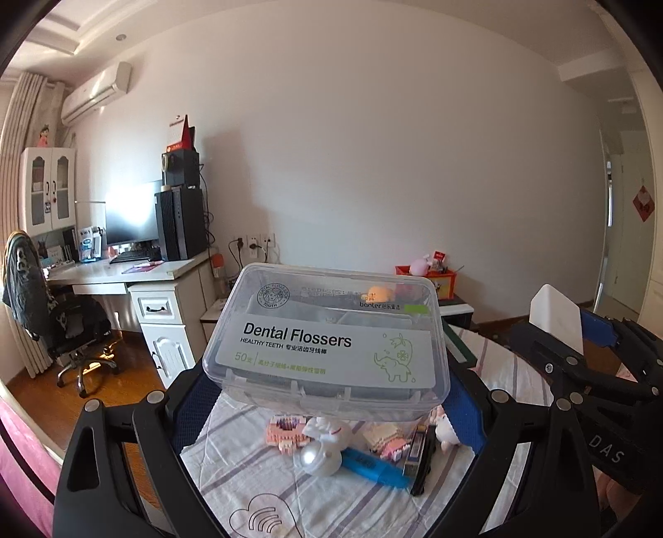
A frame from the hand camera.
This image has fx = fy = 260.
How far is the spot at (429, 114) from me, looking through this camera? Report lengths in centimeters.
Looks like 133.0 centimeters.
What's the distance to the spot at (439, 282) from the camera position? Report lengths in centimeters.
Close to 138.7 centimeters.
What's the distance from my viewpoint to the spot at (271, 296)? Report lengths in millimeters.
It's roughly 100 millimeters from the lens.
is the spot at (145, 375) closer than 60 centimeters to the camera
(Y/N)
N
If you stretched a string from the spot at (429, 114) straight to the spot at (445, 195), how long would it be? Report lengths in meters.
Around 0.565 meters, point to point.
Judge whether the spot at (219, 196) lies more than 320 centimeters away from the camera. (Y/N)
N
